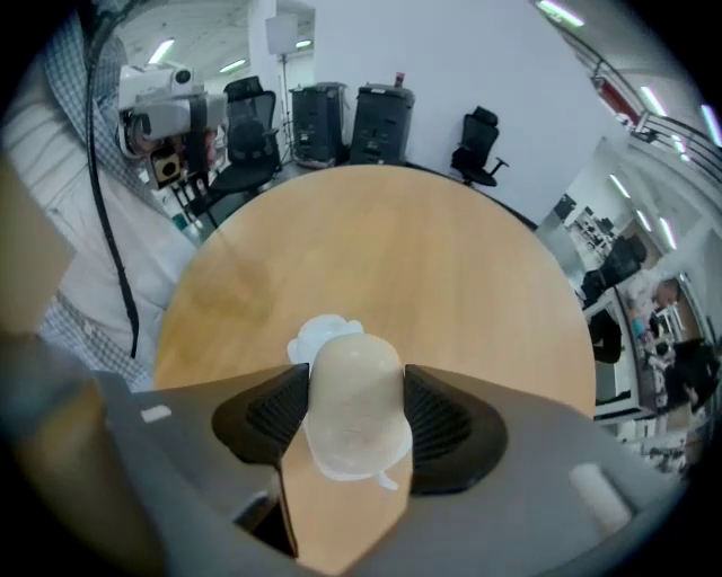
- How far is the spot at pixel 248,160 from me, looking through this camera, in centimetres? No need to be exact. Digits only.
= 105
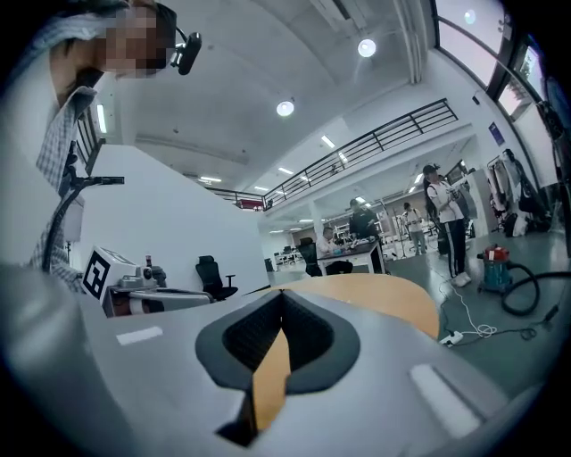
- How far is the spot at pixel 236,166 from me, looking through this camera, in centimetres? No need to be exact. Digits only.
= 543
